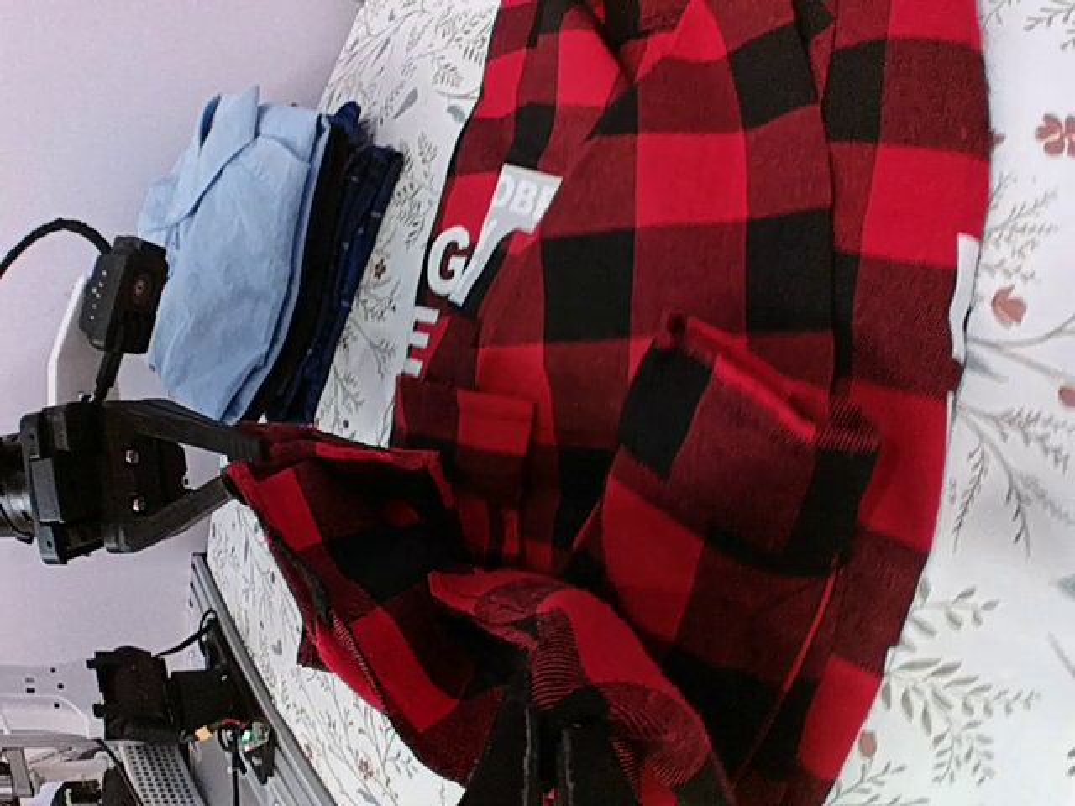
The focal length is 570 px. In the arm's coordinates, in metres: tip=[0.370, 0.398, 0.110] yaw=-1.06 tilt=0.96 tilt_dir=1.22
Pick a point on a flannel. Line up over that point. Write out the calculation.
Flannel: pixel (662, 368)
Going straight down, the gripper lands at: (735, 623)
Gap right in the picture ≈ -0.009 m
Gap up in the picture ≈ 0.074 m
Picture right, in the arm's axes = (cos(yaw), sin(yaw)) = (cos(-1.06), sin(-1.06)) = (0.489, -0.872)
Picture up, in the arm's axes = (-sin(yaw), cos(yaw)) = (0.872, 0.489)
Move = gap right × picture right + gap up × picture up = -0.009 × (0.489, -0.872) + 0.074 × (0.872, 0.489) = (0.060, 0.044) m
New position = tip + move = (0.370, 0.398) + (0.060, 0.044) = (0.430, 0.442) m
Distance to move = √(0.060² + 0.044²) = 0.074 m
Lined up to begin with (within 0.02 m)? 0.074 ≥ 0.02, so no
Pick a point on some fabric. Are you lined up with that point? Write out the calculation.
Fabric: pixel (229, 210)
Going straight down, the gripper lands at: (735, 623)
Gap right in the picture ≈ -0.281 m
Gap up in the picture ≈ 0.235 m
Picture right, in the arm's axes = (cos(yaw), sin(yaw)) = (cos(-1.06), sin(-1.06)) = (0.489, -0.872)
Picture up, in the arm's axes = (-sin(yaw), cos(yaw)) = (0.872, 0.489)
Move = gap right × picture right + gap up × picture up = -0.281 × (0.489, -0.872) + 0.235 × (0.872, 0.489) = (0.068, 0.360) m
New position = tip + move = (0.370, 0.398) + (0.068, 0.360) = (0.438, 0.758) m
Distance to move = √(0.068² + 0.360²) = 0.366 m
Lined up (within 0.02 m)? 0.366 ≥ 0.02, so no
